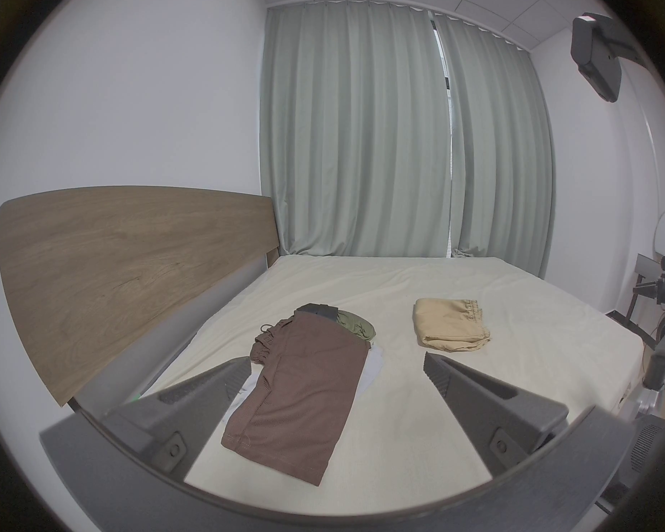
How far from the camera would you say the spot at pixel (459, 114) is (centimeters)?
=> 104.7 centimeters
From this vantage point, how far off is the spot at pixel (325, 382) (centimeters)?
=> 35.2 centimeters
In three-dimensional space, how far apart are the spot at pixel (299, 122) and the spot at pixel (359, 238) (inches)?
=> 40.0 inches
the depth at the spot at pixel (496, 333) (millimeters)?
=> 475 millimeters
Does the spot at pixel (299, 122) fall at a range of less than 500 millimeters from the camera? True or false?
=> false
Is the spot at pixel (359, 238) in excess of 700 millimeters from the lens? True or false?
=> true
